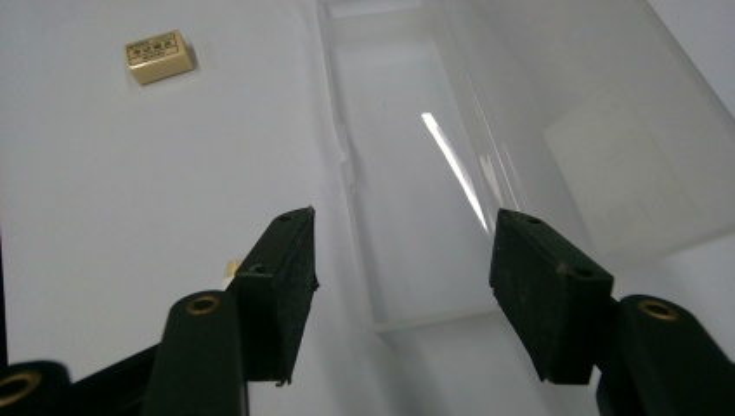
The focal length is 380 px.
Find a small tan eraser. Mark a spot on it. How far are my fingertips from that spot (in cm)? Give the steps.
Where the fingertips would meet: at (396, 229), depth: about 11.2 cm
Small tan eraser: at (156, 56), depth: about 21.2 cm
Ahead = object depth - fingertip depth = 21.2 - 11.2 = 10.0 cm
Right of the fingertips: about -12.8 cm
Down from the fingertips: about -9.2 cm
Distance = sqrt(ahead^2 + right^2 + down^2) = sqrt(10.0^2 + (-12.8)^2 + (-9.2)^2) = 18.7 cm
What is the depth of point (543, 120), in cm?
20.2
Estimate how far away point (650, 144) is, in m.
0.116
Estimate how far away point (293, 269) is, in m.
0.081
